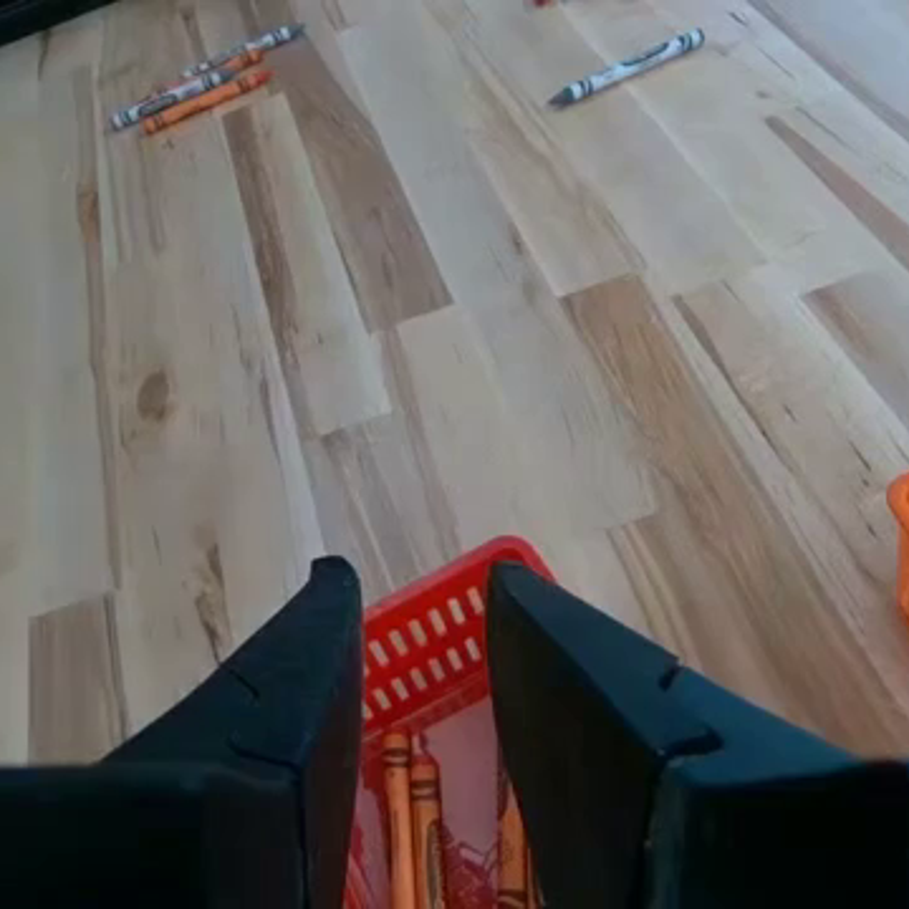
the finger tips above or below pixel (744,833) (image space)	Above.
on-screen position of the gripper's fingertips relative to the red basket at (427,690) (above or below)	Above.
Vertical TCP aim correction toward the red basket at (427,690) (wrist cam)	Down.
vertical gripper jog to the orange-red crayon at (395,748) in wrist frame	Down: 13.2 centimetres.
